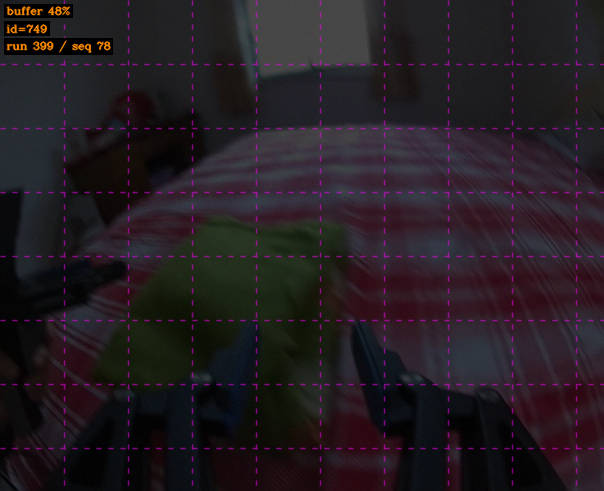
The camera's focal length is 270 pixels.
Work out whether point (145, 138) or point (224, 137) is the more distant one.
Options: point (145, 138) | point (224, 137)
point (224, 137)

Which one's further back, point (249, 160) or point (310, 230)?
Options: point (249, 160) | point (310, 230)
point (249, 160)

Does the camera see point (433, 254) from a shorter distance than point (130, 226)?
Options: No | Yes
Yes

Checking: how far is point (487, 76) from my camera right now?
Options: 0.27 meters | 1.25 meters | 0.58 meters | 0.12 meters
1.25 meters

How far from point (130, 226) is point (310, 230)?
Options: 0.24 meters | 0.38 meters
0.38 meters

